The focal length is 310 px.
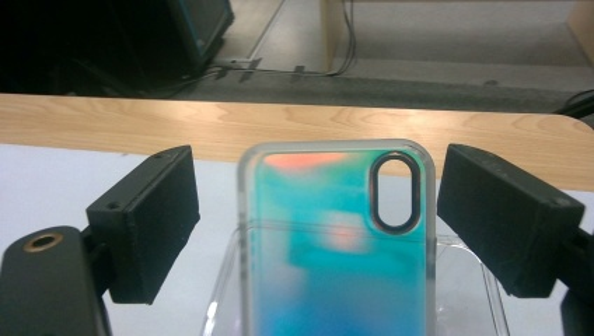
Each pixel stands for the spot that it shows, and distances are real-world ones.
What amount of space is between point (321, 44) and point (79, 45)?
1.183 m

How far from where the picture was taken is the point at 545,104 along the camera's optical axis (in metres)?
1.279

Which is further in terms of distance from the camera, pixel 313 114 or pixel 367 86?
pixel 367 86

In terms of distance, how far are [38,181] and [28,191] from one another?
1.1cm

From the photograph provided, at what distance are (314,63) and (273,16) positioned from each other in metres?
0.688

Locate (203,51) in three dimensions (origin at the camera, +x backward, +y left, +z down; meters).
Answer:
(-1.688, 0.515, -0.649)

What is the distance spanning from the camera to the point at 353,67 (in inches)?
63.31

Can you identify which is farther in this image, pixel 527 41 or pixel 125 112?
pixel 527 41

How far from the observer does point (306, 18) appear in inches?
78.79

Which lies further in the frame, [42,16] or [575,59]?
[575,59]

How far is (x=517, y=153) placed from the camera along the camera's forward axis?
26.2cm

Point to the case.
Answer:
[329, 245]

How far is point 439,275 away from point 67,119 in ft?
1.383

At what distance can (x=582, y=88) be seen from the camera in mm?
1307

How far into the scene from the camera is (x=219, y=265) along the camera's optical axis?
0.199 meters

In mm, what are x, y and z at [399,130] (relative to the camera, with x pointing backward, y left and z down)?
(-291, -99, -35)

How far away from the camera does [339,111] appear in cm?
31.6

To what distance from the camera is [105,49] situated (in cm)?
119.4
